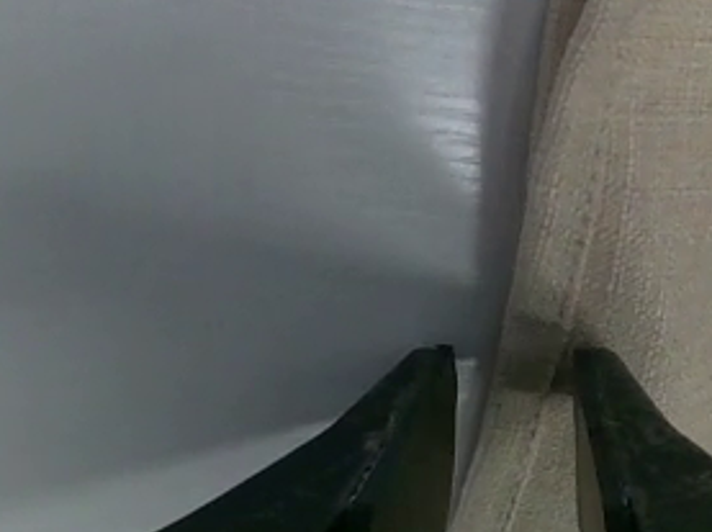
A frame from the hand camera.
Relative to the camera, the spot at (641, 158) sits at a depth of 14 centimeters.
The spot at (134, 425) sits 14 centimeters from the camera.
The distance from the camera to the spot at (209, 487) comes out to 15 centimeters.
